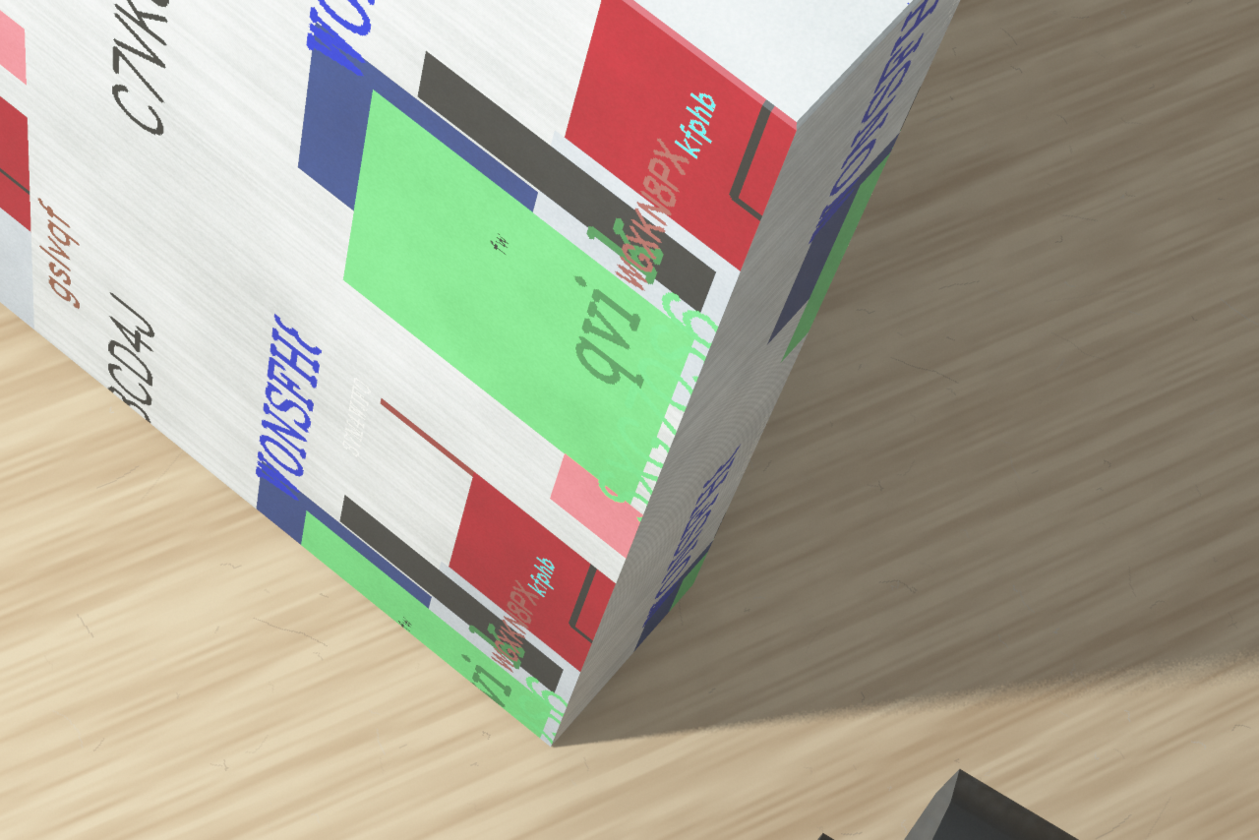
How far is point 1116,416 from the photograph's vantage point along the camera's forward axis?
76.3 centimetres

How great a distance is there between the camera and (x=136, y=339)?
2.243 ft

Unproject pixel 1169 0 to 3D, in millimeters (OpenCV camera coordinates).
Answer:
(155, -120, 829)

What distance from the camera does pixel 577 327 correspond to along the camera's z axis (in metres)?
0.54

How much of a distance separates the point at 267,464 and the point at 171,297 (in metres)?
0.05

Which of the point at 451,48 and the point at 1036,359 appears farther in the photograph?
the point at 1036,359

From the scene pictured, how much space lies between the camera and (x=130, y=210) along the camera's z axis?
635 mm

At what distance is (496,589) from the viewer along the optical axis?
0.65 metres

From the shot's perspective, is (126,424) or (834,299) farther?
(834,299)

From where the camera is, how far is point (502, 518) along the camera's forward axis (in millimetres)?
622

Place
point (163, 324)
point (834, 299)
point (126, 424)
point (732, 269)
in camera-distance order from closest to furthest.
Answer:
point (732, 269), point (163, 324), point (126, 424), point (834, 299)

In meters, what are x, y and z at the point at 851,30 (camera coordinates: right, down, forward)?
(0.035, -0.062, 0.463)

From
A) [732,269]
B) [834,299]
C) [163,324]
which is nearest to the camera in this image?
[732,269]

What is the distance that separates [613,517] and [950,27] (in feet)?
0.90

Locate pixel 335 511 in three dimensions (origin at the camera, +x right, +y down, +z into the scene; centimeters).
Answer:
(-6.9, 2.2, 67.8)

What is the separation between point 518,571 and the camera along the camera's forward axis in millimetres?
636

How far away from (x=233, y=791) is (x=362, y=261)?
6.19 inches

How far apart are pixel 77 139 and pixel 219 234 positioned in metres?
0.04

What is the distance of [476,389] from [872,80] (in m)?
0.14

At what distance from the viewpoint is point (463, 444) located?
60.9 cm

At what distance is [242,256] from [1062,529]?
0.792 ft

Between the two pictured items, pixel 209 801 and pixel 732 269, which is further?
pixel 209 801

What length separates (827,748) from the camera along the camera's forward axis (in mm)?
706
